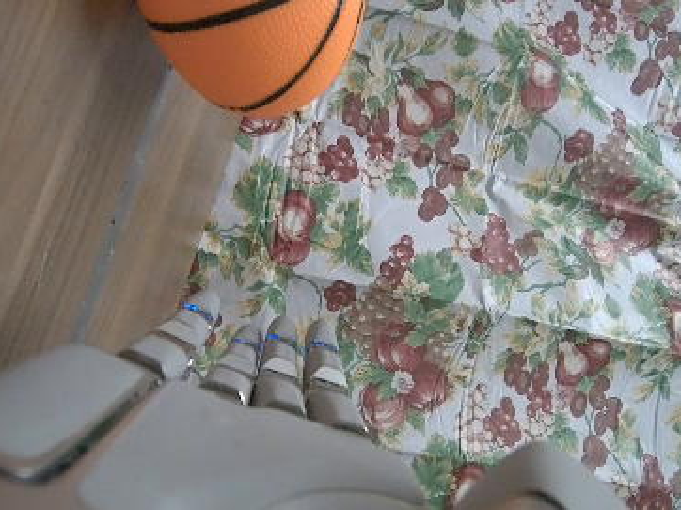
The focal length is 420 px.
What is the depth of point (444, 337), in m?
0.579
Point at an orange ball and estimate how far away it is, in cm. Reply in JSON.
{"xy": [253, 17], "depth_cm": 17.3}
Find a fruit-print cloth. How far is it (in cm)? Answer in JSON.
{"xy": [508, 206], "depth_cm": 62.1}
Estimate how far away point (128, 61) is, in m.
0.222
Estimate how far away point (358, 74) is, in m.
0.580
